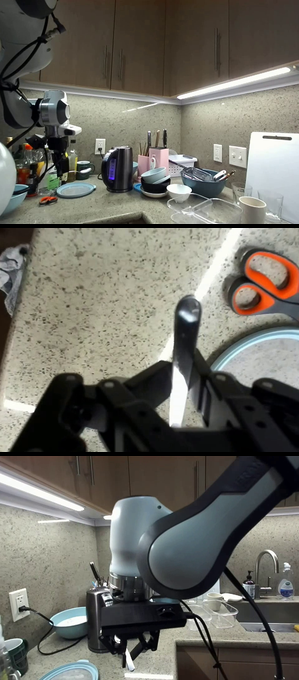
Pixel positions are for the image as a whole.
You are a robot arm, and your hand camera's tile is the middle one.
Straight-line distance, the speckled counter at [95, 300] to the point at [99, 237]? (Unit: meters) 0.065 m
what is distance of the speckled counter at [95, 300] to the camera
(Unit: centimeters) 30.2 cm
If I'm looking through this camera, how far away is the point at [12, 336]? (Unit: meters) 0.306 m
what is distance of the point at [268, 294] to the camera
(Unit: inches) 12.3 in
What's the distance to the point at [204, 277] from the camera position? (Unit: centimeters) 30.6 cm
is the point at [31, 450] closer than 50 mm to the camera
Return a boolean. false
